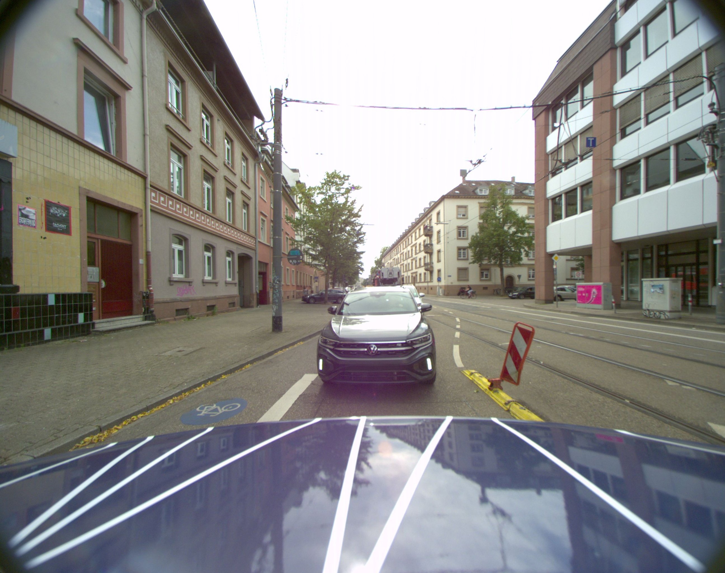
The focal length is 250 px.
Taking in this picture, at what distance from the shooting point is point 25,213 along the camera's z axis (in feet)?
18.1

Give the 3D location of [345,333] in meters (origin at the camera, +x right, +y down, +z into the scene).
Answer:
(-0.28, 0.68, 3.95)

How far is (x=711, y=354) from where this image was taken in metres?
5.91

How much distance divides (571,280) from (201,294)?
50.7m

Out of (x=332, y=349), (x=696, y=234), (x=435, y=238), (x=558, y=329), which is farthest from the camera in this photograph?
(x=435, y=238)

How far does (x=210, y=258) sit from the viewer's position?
12.9 metres

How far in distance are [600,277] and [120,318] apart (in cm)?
2265

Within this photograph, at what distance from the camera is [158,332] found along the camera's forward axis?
328 inches

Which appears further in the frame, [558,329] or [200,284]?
[200,284]

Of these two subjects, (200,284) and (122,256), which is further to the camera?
(200,284)

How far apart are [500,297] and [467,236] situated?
11.1 m

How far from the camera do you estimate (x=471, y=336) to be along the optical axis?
8.04m

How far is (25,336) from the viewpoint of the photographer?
214 inches

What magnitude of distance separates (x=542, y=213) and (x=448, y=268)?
19460mm

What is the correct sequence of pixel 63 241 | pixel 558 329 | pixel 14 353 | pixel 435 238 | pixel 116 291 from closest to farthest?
1. pixel 14 353
2. pixel 63 241
3. pixel 116 291
4. pixel 558 329
5. pixel 435 238

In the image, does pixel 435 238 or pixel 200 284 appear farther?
pixel 435 238

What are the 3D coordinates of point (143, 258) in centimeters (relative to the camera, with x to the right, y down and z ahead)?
(-747, -106, 864)

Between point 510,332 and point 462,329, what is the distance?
1544 mm

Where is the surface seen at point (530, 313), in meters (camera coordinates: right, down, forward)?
(9.66, 1.42, 14.79)

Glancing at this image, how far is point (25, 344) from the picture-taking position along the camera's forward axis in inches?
211

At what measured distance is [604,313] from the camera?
13.5 meters

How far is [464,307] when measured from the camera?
19.2 m

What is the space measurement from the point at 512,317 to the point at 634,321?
4.63 m
